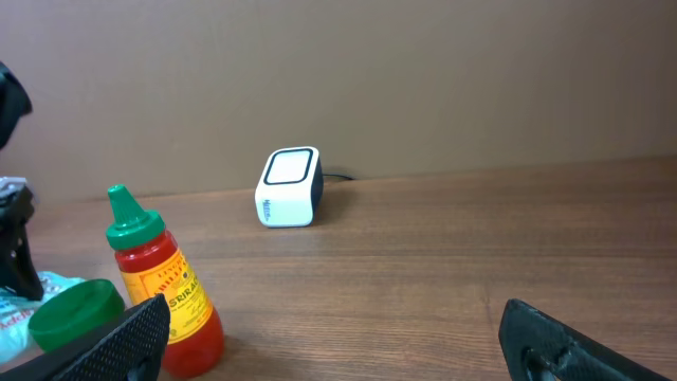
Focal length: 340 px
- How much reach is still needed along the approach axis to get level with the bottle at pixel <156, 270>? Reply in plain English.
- Projected onto the approach axis, the distance from the fingertips to the bottle at pixel <156, 270> comes to 5.6 inches.
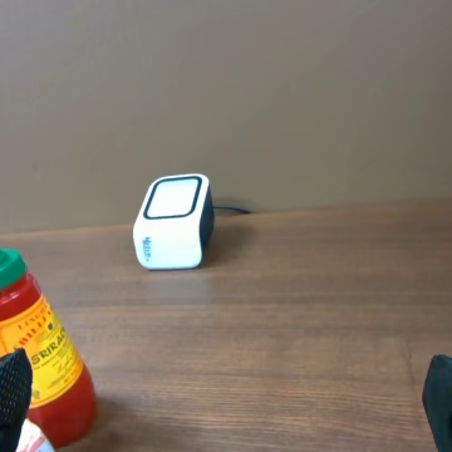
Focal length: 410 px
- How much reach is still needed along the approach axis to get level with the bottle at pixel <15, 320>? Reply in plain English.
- Projected onto the approach axis, the distance from the fingertips to the bottle at pixel <15, 320> comes to 5.6 inches.
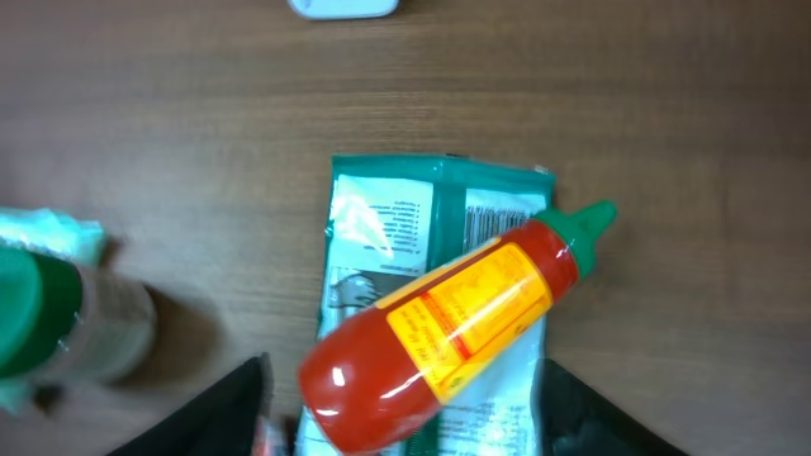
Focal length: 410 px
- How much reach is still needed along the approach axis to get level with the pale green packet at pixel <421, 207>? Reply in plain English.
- Projected onto the approach axis, the distance from the fingertips to the pale green packet at pixel <421, 207> comes to 6.4 inches.
